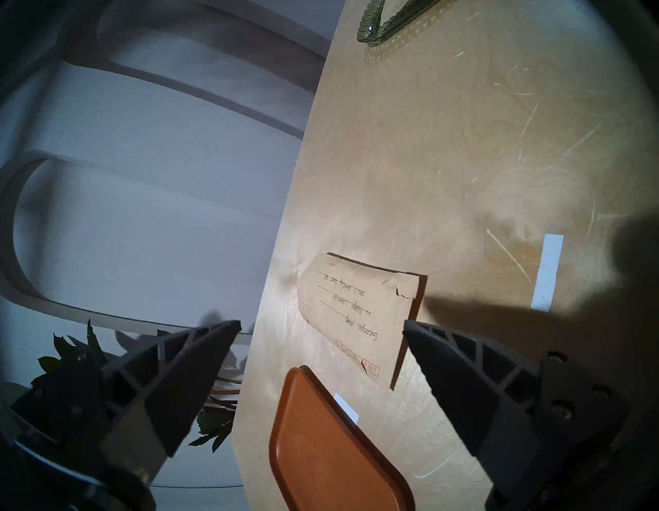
### In this picture, how far from the camera is the smaller white strip near [346, 407]?
24.2 cm

### In this picture, how far from the camera is the white tape strip near [547, 273]?
12.4 cm

### In this picture, how far from the camera is pixel [515, 291]?
13.8 cm

### In this picture, how far from the camera is the tan envelope near [360, 314]?
22.6 cm

